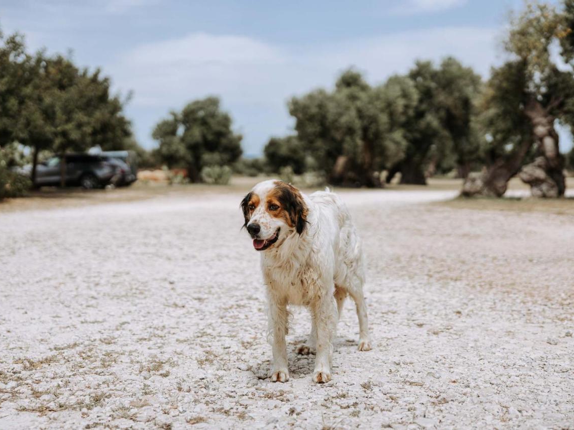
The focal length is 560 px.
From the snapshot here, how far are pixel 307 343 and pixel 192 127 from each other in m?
41.8

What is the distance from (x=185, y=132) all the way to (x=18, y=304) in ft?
130

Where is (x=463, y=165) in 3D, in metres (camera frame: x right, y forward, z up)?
(15.33, 48.58, 4.34)

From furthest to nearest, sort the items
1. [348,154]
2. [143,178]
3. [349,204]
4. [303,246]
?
[143,178]
[348,154]
[349,204]
[303,246]

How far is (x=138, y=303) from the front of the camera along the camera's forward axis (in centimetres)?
670

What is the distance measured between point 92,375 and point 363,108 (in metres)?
31.9

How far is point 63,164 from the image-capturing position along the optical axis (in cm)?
3106

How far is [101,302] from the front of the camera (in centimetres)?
671

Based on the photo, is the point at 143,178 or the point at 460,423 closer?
the point at 460,423

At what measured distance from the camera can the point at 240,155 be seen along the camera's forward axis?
47.4 m

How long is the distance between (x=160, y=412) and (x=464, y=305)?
4.10 m

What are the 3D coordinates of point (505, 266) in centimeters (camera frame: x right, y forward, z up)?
(351, 901, -83)

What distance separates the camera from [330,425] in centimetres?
347

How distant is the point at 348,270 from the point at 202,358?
1.48 m

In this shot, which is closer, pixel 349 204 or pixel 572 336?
pixel 572 336

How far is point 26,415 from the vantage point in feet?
12.0

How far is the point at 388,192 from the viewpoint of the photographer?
3095 cm

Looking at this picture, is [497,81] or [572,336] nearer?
[572,336]

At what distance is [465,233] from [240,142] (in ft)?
116

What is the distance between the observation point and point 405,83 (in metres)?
38.2

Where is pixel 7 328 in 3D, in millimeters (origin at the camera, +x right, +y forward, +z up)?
(-2824, 5642, -1149)

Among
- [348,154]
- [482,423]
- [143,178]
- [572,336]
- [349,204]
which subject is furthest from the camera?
[143,178]

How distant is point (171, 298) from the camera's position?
6927 mm
